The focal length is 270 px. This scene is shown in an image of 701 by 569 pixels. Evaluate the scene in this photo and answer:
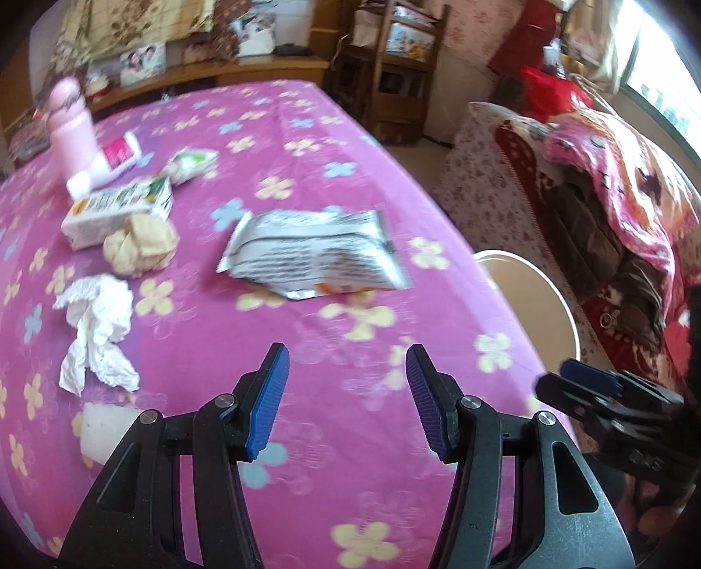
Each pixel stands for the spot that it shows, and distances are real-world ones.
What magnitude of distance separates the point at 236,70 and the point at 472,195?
1.163m

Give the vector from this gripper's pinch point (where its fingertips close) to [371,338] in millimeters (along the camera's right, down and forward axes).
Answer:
(17, 1, 52)

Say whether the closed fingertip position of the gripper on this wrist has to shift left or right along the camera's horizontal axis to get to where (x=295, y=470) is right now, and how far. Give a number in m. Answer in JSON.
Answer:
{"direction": "left", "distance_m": 0.029}

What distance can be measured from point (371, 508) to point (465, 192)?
0.946m

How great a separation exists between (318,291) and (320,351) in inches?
1.76

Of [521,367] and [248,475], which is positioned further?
[521,367]

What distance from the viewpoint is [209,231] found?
21.1 centimetres

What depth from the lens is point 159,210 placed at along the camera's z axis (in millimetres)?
188

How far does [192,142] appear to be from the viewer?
0.297m

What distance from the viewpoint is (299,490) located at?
0.118 metres

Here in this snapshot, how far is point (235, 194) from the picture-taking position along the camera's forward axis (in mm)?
243

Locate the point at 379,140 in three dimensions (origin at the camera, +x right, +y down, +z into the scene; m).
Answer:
(0.173, -0.777, 1.285)

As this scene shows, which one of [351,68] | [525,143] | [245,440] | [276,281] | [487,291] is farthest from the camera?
[351,68]

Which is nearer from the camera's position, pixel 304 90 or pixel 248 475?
pixel 248 475

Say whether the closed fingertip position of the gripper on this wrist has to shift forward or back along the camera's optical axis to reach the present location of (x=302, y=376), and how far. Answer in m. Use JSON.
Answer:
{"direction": "forward", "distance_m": 0.028}

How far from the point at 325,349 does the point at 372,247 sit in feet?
0.256

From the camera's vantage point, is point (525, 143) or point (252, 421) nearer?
point (252, 421)

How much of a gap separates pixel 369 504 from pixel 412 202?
0.926 feet

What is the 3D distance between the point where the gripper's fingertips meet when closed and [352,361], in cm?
4.3

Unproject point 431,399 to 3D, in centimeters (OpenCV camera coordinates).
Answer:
(2.8, 3.8, 8.1)

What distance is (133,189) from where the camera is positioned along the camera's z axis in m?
0.177

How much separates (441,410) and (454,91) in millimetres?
1689

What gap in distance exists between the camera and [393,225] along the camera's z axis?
0.834 ft

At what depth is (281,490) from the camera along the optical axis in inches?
4.58

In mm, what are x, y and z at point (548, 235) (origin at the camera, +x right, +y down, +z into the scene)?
(502, -126, 527)

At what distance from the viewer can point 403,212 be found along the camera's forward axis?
0.882 feet

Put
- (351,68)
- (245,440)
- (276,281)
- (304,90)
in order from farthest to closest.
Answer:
(351,68) > (304,90) > (276,281) > (245,440)
